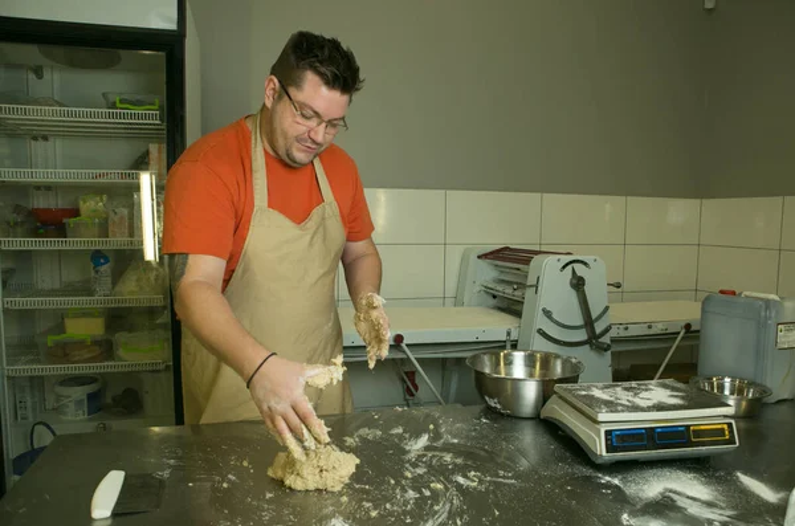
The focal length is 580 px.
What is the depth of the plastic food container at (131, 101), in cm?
258.0
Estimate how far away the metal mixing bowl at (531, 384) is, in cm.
156.9
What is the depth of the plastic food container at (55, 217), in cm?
267.8
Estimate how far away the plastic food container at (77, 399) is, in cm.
273.8
